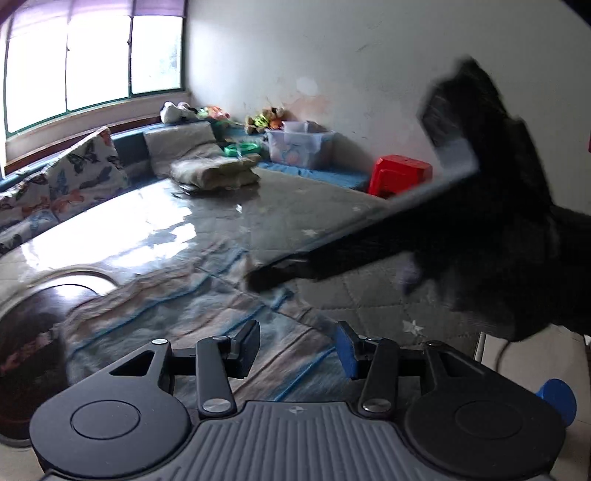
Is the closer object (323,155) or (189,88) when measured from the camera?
(323,155)

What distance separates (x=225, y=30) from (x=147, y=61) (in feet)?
3.004

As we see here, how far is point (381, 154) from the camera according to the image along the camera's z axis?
5.467ft

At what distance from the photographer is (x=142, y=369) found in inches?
3.20

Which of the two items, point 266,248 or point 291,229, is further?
point 291,229

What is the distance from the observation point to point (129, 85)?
1978mm

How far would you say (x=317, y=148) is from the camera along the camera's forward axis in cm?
167.2

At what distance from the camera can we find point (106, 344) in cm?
17.2

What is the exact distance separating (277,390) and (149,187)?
1.910 ft

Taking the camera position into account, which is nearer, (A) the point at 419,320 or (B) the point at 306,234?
(A) the point at 419,320

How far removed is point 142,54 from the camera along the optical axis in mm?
1907

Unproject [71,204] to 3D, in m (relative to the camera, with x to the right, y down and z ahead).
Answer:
(-1.403, -0.339, 1.242)

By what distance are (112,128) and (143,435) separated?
257.3cm

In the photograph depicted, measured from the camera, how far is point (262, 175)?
2.026ft

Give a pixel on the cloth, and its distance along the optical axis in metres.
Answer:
(177, 315), 0.205 metres

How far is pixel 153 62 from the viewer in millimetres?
2063

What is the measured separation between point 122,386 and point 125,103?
2936 millimetres

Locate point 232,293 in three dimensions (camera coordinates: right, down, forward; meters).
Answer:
(-0.056, 0.029, 0.228)
